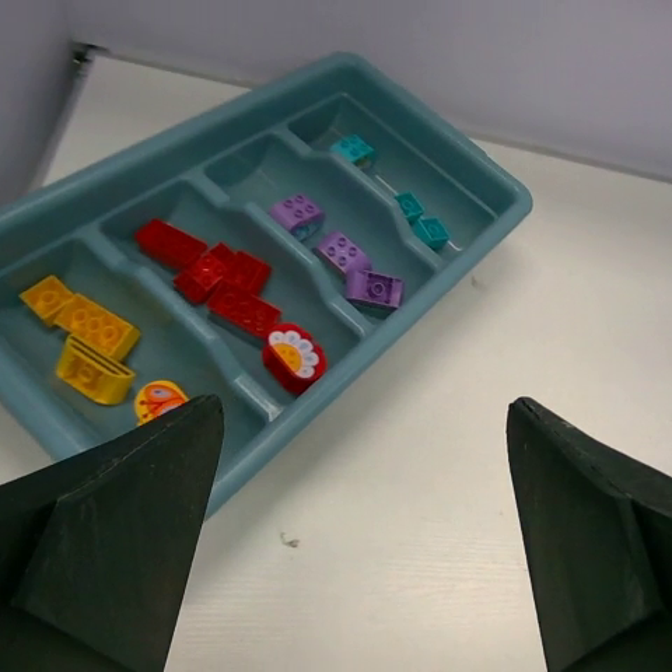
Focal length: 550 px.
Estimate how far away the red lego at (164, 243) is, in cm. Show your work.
True span: about 6.5 cm
Opposite edges: (138, 230), (196, 259)
Apparent span = sqrt((196 - 138)^2 + (259 - 230)^2) = 65 px
Depth = focal length * true span / apparent span = 550 * 6.5 / 65 = 55.0 cm
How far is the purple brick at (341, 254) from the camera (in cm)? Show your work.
True span: about 5.5 cm
Opposite edges: (323, 238), (361, 271)
Apparent span = sqrt((361 - 323)^2 + (271 - 238)^2) = 50 px
Depth = focal length * true span / apparent span = 550 * 5.5 / 50 = 60.5 cm
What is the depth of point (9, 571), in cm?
6.5
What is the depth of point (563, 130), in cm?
79.1
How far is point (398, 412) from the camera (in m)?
0.539
